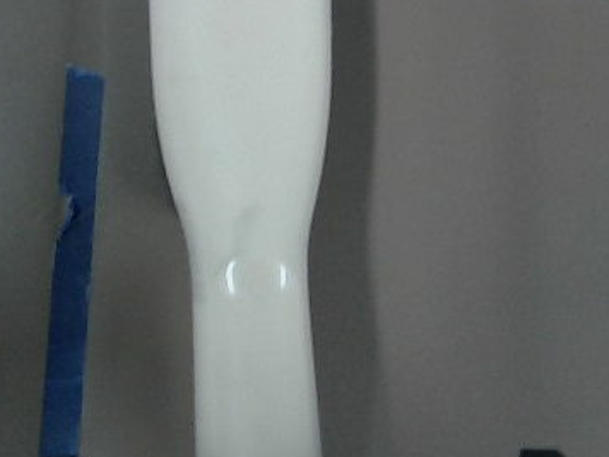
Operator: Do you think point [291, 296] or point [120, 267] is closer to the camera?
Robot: point [291, 296]
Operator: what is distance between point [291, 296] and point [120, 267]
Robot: ~6.2 centimeters
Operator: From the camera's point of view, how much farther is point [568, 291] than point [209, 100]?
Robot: ~6.4 centimeters
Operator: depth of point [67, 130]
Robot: ~20.6 centimeters
